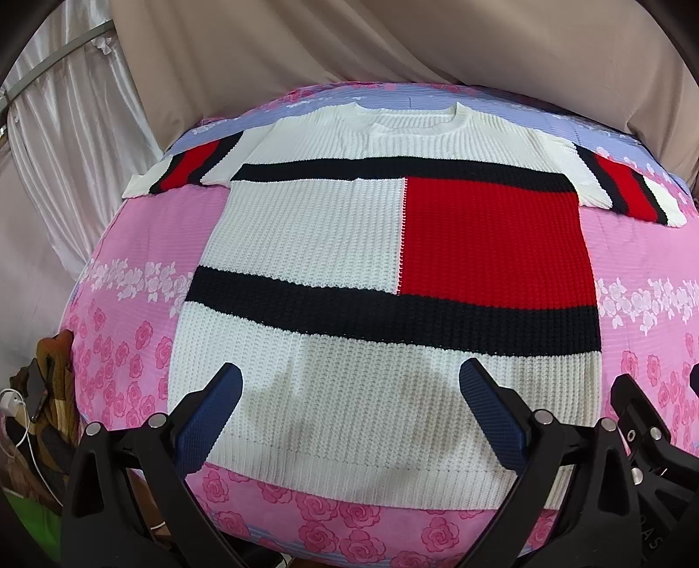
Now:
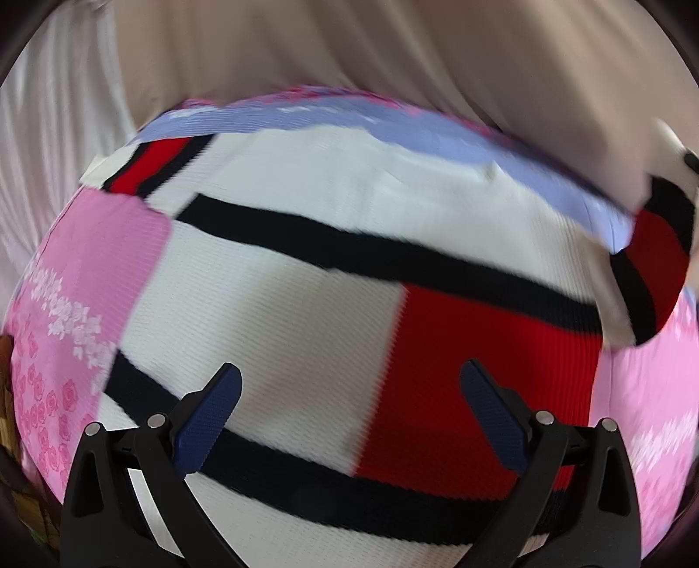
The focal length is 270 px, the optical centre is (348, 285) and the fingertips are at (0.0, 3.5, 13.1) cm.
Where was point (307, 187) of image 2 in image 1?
[324, 143]
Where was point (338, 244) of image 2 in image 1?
[353, 165]
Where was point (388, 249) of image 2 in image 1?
[388, 162]
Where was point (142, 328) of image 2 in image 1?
[220, 246]
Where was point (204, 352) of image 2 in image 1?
[278, 240]
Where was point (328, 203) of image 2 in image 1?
[341, 148]
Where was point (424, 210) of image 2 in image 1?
[410, 139]
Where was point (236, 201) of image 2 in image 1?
[275, 161]
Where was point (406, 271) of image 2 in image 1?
[405, 169]
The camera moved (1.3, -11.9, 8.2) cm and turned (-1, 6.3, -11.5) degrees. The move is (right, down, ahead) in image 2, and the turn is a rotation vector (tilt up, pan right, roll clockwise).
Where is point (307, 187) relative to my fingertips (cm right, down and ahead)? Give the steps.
Match in image 1: (324, 143)
Lens distortion: too large to triangulate
Estimated depth ≈ 26.8 cm
Right of the camera ≈ -4.3 cm
Down from the camera ≈ -10.3 cm
Offset = (right, down, depth) - fingertips = (-4.3, -10.3, 26.8) - (0.0, 3.5, 13.1) = (-4.3, -13.8, 13.7) cm
Between the fingers? no
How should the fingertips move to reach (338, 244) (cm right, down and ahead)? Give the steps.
Match in image 1: (353, 165)
Lens distortion: too large to triangulate
Estimated depth ≈ 23.5 cm
Right of the camera = (x - centre x) * depth / focal length = (338 - 348) * 23.5 / 270 = -0.9 cm
Down from the camera = (y - centre y) * depth / focal length = (244 - 285) * 23.5 / 270 = -3.6 cm
Offset = (right, down, depth) - fingertips = (-0.9, -3.6, 23.5) - (0.0, 3.5, 13.1) = (-0.9, -7.1, 10.4) cm
Between the fingers? no
